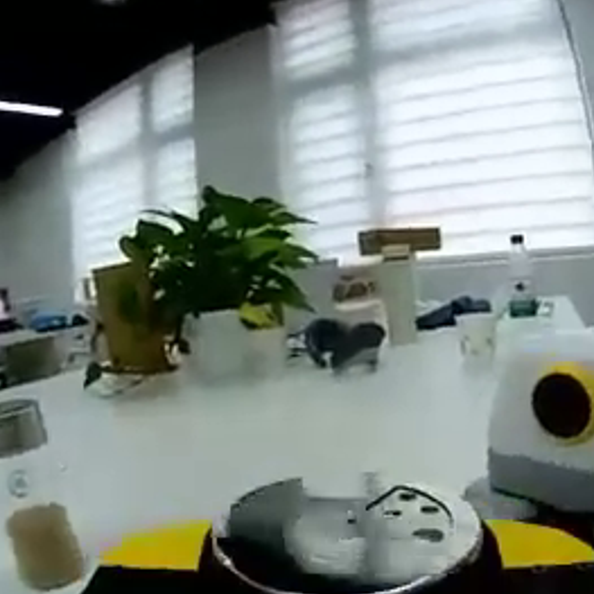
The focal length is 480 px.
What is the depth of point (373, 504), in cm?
10.5
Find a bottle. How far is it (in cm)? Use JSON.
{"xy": [522, 265], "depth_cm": 101.4}
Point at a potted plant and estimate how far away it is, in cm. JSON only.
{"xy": [226, 258], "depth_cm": 81.5}
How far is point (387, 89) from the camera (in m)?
2.332
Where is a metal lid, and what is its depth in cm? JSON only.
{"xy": [5, 427], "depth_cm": 22.3}
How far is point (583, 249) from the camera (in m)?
2.041
